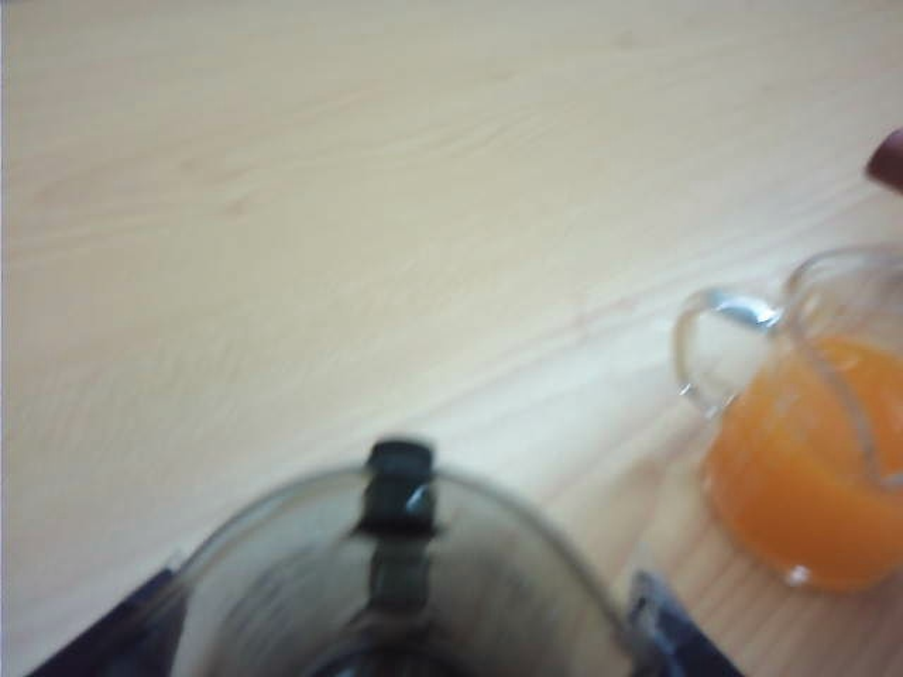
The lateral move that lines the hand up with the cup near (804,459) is 0.08 m right.
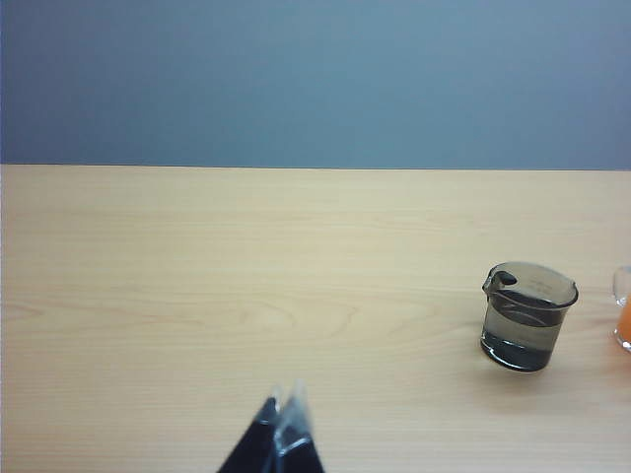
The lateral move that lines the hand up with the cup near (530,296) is 0.16 m right.
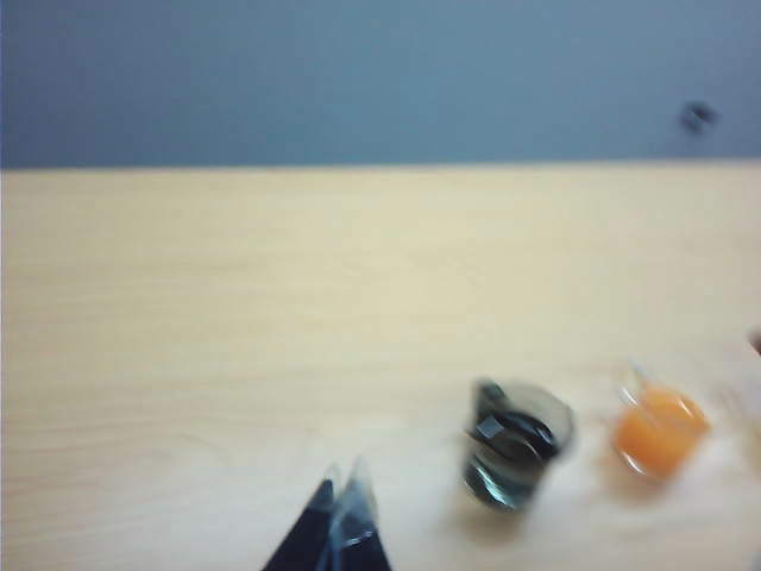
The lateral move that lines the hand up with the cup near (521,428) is 0.08 m right.
